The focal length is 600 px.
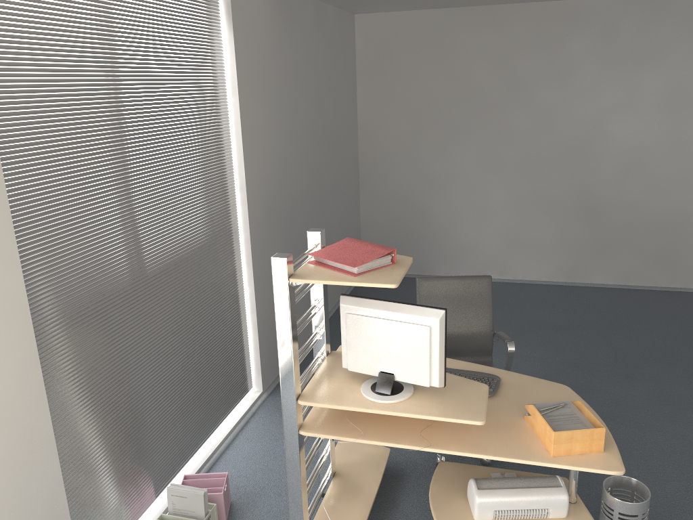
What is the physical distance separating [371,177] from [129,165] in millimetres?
4330

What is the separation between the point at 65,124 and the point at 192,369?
168cm

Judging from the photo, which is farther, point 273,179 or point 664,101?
point 664,101

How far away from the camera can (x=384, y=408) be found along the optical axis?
2.64 meters

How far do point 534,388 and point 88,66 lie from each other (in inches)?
104

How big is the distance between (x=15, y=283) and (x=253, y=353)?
2.39 m

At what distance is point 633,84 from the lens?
6.05 metres

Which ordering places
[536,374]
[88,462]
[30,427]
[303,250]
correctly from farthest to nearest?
[303,250], [536,374], [88,462], [30,427]

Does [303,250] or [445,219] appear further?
[445,219]

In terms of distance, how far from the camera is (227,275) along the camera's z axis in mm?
4065

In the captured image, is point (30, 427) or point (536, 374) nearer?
point (30, 427)

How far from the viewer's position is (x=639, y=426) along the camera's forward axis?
13.2 ft

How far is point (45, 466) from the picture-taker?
2423mm

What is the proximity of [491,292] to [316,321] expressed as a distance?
4.30 ft

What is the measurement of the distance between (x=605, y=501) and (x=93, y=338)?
253cm

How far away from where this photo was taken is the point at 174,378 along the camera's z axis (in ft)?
11.4

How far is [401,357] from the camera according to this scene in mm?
2715

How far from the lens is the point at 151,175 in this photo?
3.16 metres

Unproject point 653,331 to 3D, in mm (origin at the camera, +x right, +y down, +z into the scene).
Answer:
(2802, 652, 5479)

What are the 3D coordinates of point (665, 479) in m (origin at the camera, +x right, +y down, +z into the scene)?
(1.85, 1.27, 3.48)

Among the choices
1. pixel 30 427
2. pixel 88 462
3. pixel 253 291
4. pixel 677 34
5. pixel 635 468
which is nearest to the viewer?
pixel 30 427

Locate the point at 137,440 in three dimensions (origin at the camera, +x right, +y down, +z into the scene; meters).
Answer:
(-1.09, 0.94, 3.14)

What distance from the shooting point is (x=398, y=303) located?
2.70 meters
